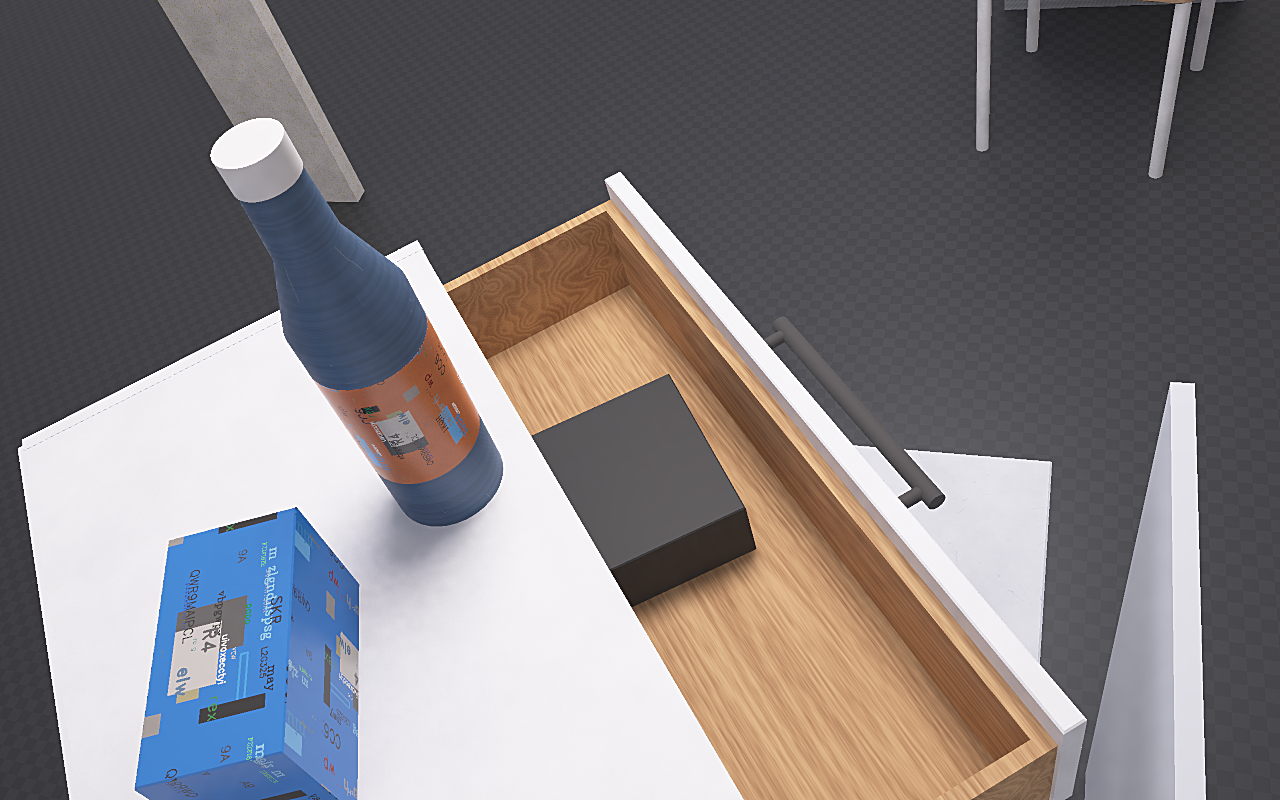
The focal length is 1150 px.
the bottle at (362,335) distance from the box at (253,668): 14.7 centimeters
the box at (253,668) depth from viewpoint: 48.2 centimeters
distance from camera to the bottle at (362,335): 49.4 centimeters
